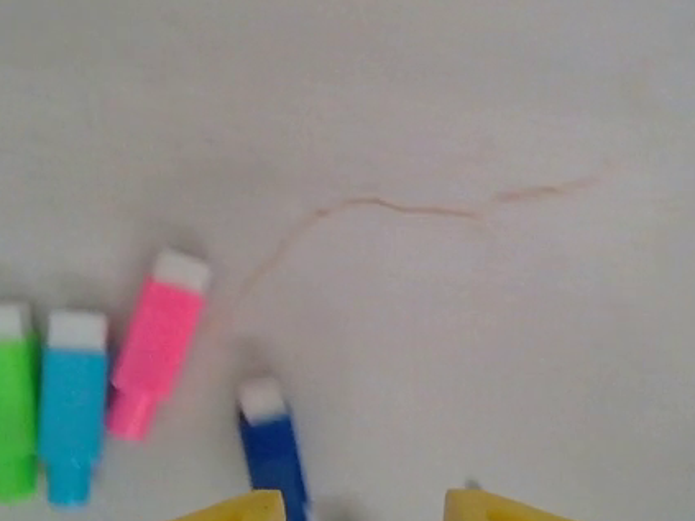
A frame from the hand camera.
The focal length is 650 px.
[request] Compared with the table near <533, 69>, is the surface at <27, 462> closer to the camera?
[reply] yes
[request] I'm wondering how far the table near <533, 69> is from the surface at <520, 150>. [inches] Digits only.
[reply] 0.8
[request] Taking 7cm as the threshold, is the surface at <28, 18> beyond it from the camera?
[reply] yes
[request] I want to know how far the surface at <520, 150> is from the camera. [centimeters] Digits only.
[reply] 15.9
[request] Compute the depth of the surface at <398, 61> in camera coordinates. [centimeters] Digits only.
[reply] 15.1
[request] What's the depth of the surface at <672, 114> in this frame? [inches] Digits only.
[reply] 6.6
